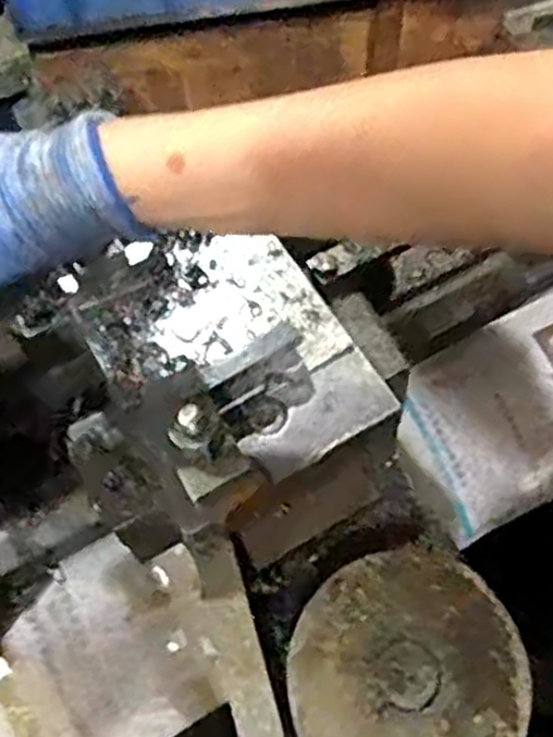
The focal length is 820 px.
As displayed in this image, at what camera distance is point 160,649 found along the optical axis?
53.2cm

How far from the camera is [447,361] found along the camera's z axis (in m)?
0.568

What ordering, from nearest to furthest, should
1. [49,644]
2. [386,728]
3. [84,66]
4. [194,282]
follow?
1. [386,728]
2. [194,282]
3. [49,644]
4. [84,66]

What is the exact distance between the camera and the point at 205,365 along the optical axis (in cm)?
40.2

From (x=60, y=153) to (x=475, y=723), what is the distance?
27.7cm

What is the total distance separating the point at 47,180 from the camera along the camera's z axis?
0.890 feet

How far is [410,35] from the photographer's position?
0.600m

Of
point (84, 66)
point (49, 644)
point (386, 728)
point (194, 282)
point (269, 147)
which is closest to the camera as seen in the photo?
point (269, 147)

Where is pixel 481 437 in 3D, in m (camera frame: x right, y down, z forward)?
(0.140, 0.045, 0.565)

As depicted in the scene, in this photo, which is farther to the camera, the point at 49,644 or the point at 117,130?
the point at 49,644

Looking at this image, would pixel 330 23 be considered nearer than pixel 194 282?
No

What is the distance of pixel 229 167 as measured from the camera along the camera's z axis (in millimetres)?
268

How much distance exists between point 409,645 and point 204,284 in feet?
0.641

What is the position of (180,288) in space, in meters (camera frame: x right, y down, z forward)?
(-0.049, -0.042, 0.424)

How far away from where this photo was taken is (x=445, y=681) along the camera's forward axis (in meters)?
0.360

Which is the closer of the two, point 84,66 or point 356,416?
point 356,416

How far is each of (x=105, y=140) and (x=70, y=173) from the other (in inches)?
0.68

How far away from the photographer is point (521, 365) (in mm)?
573

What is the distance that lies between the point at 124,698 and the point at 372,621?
23.1 cm

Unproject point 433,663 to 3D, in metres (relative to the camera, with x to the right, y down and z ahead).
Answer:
(0.067, 0.123, 0.363)

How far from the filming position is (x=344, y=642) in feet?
1.204

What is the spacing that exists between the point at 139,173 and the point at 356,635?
0.218 metres
